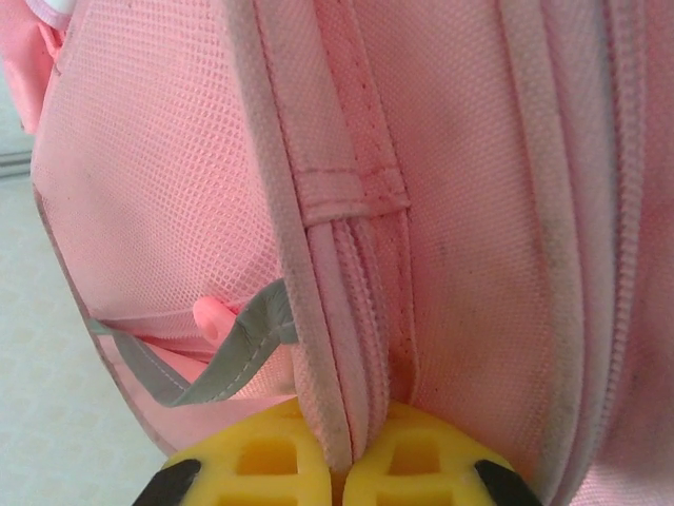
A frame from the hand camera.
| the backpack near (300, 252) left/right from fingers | Left: 0.007 metres |
